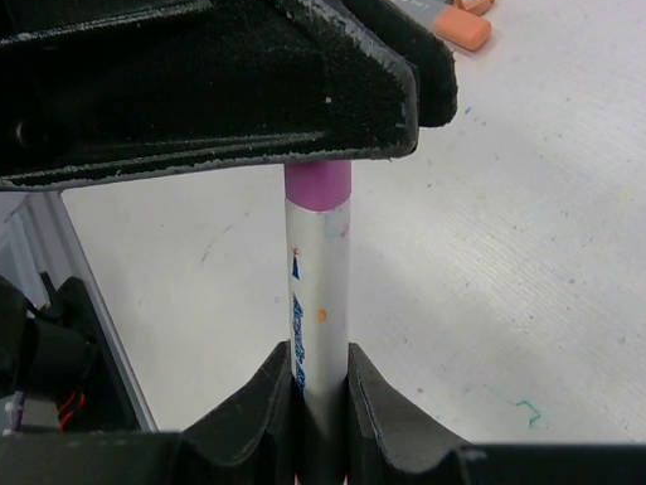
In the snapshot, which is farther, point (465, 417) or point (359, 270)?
point (359, 270)

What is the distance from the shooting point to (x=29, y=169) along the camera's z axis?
0.09 metres

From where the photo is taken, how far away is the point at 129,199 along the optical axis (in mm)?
537

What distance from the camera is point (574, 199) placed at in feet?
1.00

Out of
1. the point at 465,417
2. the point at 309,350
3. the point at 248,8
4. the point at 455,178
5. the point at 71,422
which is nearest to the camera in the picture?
the point at 248,8

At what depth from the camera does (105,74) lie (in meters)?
0.08

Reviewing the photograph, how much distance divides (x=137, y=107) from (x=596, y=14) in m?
0.37

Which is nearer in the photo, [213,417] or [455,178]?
[213,417]

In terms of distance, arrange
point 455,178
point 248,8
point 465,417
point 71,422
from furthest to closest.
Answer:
point 71,422, point 455,178, point 465,417, point 248,8

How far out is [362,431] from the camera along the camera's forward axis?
0.08 metres

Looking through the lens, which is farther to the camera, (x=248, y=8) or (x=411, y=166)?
(x=411, y=166)

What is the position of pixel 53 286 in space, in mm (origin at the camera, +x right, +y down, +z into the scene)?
(-278, 45, 506)

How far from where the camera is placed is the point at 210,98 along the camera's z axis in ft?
0.26

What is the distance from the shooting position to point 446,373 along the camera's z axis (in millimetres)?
300

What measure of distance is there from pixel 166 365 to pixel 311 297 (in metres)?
0.35

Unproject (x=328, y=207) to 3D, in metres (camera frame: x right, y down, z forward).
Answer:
(0.001, -0.006, 0.093)

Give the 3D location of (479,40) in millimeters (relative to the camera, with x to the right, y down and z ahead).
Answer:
(116, -149, 373)

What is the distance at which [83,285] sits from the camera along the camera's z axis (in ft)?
1.66

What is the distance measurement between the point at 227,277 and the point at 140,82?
35.0cm

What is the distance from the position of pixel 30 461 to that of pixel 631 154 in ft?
1.12

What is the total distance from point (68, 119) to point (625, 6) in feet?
1.24

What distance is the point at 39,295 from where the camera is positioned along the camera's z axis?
0.54 m

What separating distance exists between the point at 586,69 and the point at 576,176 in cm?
8.1
